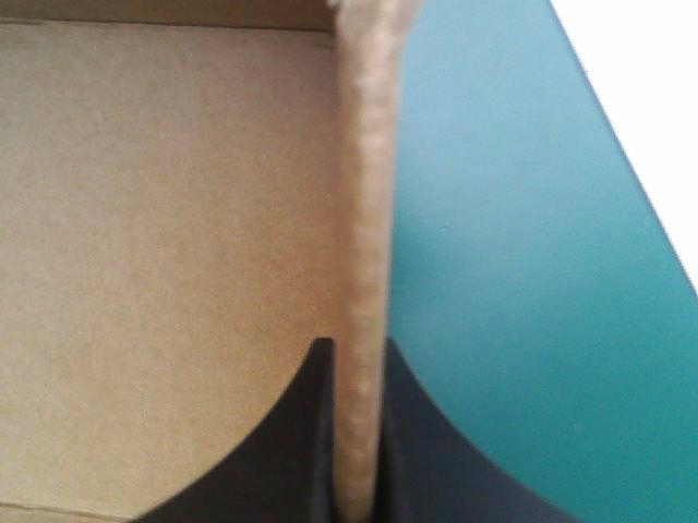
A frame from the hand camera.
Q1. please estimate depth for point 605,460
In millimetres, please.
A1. It's 243 millimetres away.

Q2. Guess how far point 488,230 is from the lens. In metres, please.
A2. Estimated at 0.23 metres.

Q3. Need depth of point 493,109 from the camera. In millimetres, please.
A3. Around 225 millimetres.

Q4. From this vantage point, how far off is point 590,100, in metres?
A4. Approximately 0.22 metres.

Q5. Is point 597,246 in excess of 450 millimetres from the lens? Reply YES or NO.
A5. NO

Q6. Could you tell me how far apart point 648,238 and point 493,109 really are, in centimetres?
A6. About 9 centimetres apart.

